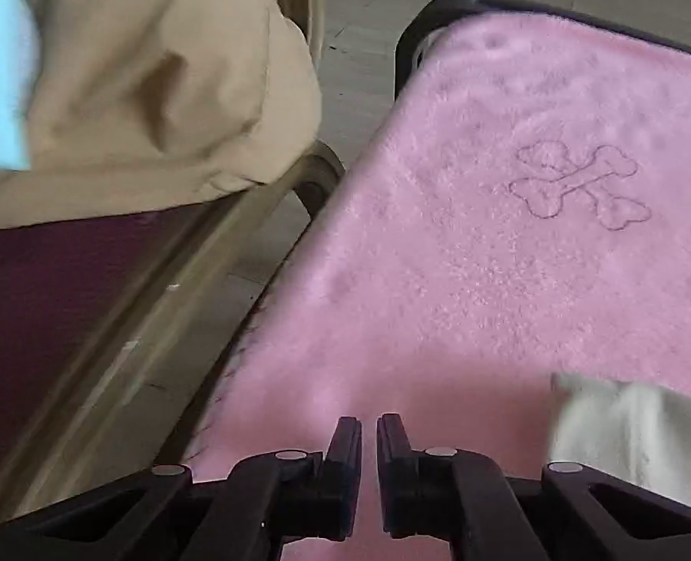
Prompt: Could you figure out which of the spot at pixel <292, 363> and the spot at pixel <471, 132> is farther away?
Response: the spot at pixel <471, 132>

Prompt: Could you estimate how much farther the spot at pixel <434, 288> is from the camera than the spot at pixel <107, 159>?
Response: 3.2 cm

Prompt: Measured from the camera, is the spot at pixel <345, 486> farther than the spot at pixel <131, 194>? Return a boolean.
Response: false

Prompt: Depth of the spot at pixel <94, 136> from the viewer?
Response: 17.4 cm

